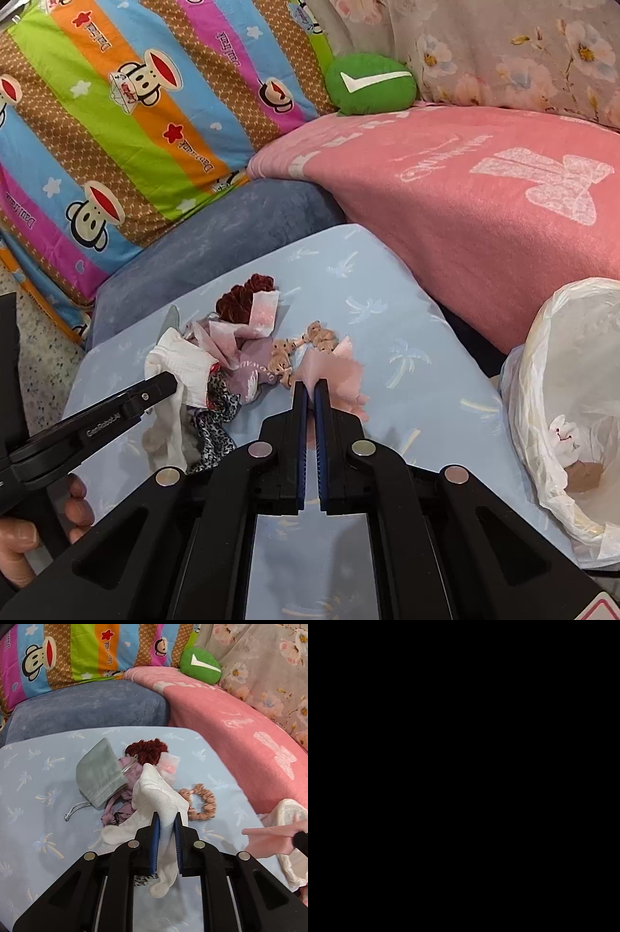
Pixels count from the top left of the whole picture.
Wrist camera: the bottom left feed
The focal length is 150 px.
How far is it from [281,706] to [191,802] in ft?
3.26

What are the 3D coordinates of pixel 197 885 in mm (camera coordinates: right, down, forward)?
(58, 151, 157)

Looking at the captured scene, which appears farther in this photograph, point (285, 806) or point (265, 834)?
point (285, 806)

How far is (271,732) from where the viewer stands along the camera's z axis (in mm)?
521

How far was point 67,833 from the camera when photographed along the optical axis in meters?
0.18

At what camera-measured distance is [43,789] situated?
8.28 inches

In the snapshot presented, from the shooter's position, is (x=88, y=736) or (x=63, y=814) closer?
(x=63, y=814)

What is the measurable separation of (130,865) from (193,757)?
302 mm

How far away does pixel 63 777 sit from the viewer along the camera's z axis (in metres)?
0.23

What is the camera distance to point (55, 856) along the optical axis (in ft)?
0.49

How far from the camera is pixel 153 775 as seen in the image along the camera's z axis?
0.479 ft

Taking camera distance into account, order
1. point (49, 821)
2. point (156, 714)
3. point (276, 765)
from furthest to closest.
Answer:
point (156, 714)
point (276, 765)
point (49, 821)

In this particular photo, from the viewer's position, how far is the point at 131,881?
56 mm

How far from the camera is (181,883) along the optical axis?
15.8cm

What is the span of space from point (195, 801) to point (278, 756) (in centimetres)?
39.3

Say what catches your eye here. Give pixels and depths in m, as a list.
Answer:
- white glove [159, 790]: 0.124 m
- dark red scrunchie [147, 750]: 0.281 m
- blue-grey cushion [89, 704]: 0.456 m
- pink cloth [269, 840]: 0.121 m
- beige scrunchie [200, 801]: 0.254 m
- grey pouch [98, 776]: 0.199 m

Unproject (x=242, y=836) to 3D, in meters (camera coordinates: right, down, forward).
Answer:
(0.160, 0.109, 0.216)

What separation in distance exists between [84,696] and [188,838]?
26.23 inches
